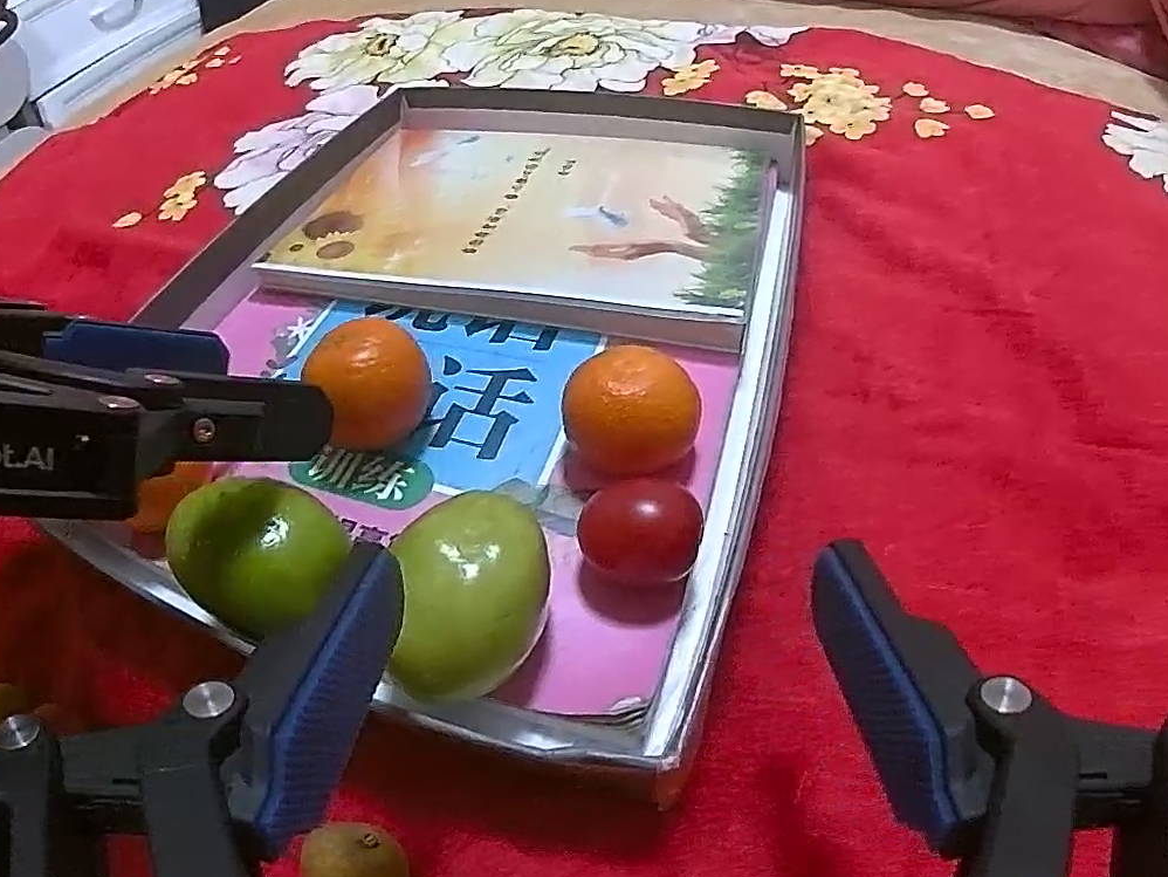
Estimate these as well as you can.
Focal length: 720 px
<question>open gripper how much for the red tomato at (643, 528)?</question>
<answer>1.2in</answer>
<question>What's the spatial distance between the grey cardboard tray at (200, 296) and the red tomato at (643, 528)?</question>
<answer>8.3in</answer>
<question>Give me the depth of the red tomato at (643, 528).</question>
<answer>6.6in</answer>
